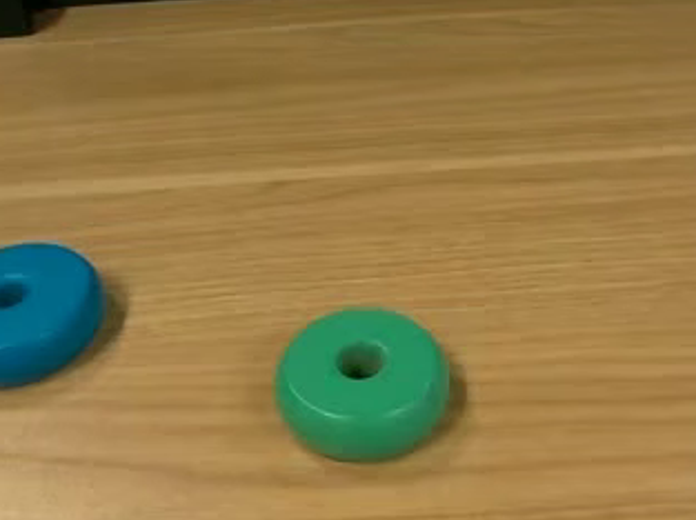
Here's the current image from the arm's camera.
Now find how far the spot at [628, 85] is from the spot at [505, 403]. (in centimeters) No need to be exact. About 24 cm.
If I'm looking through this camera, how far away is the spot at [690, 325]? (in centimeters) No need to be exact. About 32 cm.
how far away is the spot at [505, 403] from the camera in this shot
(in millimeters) About 296 mm.
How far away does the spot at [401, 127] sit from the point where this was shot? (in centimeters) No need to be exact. About 44 cm.
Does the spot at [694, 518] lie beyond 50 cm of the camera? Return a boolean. False
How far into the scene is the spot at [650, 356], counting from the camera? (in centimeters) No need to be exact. About 31 cm.
